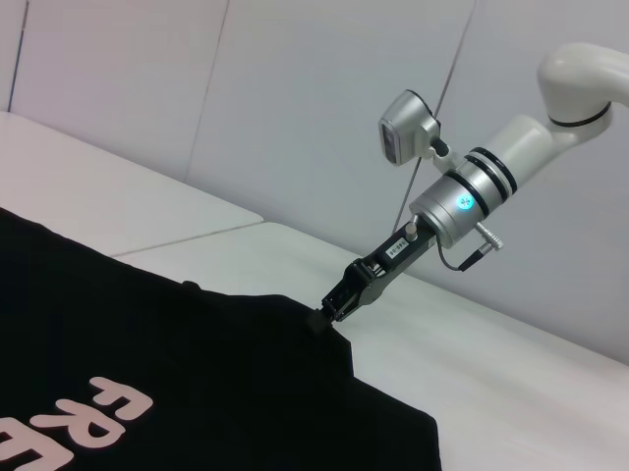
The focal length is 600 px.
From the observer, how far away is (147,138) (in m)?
0.970

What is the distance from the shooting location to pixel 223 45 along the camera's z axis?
2.931 feet

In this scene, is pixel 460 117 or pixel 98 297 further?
pixel 460 117

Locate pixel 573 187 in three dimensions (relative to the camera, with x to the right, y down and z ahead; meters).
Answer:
(0.337, -0.065, 0.766)

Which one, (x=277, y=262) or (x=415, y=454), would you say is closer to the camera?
(x=415, y=454)

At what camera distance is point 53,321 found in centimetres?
45.1

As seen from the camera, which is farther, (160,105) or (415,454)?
(160,105)

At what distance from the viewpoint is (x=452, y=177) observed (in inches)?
21.01

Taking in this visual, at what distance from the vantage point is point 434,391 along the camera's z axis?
537 millimetres

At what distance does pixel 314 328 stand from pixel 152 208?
0.350 metres

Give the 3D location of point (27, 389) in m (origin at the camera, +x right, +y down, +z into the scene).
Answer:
(-0.171, 0.092, 0.369)

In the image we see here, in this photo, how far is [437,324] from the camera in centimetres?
70.5

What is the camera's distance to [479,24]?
0.770 m

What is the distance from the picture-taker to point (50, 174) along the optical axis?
0.801m

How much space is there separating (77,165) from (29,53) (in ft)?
0.910

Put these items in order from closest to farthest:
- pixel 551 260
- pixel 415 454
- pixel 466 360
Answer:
pixel 415 454, pixel 466 360, pixel 551 260

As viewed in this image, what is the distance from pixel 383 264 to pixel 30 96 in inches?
30.79

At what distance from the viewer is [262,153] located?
2.971 ft

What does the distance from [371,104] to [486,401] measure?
0.447m

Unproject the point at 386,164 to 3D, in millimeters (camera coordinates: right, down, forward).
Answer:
(111, -105, 841)

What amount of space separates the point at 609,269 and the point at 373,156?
338 mm

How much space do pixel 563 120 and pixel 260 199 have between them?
502 mm

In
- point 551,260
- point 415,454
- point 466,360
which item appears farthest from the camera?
point 551,260
